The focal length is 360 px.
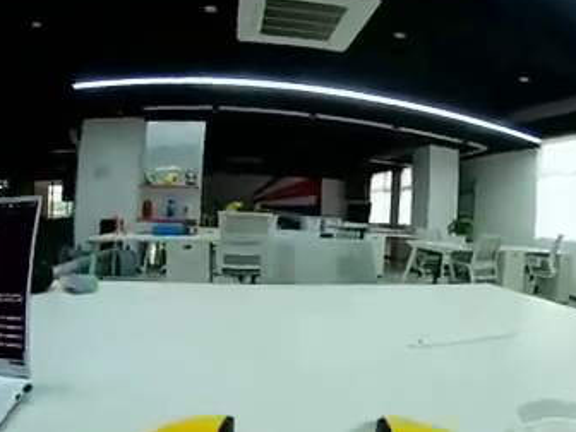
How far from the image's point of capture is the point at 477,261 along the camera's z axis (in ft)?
12.17

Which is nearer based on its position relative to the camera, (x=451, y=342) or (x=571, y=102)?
(x=451, y=342)

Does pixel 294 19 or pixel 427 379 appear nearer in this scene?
pixel 427 379

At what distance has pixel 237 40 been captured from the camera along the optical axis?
3.01 m

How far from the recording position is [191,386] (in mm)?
428

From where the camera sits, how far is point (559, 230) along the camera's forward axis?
14.339ft

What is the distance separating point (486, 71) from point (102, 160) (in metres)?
5.18

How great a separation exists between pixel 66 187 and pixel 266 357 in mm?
5311

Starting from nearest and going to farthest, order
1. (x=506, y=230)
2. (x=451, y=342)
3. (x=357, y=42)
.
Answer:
(x=451, y=342) → (x=357, y=42) → (x=506, y=230)

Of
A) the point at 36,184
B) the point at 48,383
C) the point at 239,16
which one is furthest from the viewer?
the point at 36,184

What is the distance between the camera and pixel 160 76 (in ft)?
11.96

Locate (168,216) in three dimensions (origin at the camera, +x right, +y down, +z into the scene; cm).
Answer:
(-134.0, -0.8, 393.3)

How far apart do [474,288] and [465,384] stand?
0.89 m

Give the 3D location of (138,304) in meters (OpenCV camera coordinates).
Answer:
(-0.371, 0.210, 0.819)

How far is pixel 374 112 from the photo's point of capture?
504.8cm

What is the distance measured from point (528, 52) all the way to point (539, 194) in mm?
3166

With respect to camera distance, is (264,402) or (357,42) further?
(357,42)

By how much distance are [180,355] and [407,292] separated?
82.1 centimetres

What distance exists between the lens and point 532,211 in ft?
16.17

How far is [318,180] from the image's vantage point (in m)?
5.51

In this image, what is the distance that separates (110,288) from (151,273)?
3.82 m

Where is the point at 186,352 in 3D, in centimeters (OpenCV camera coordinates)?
(-16.9, 22.0, 54.7)

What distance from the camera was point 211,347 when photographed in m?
0.58
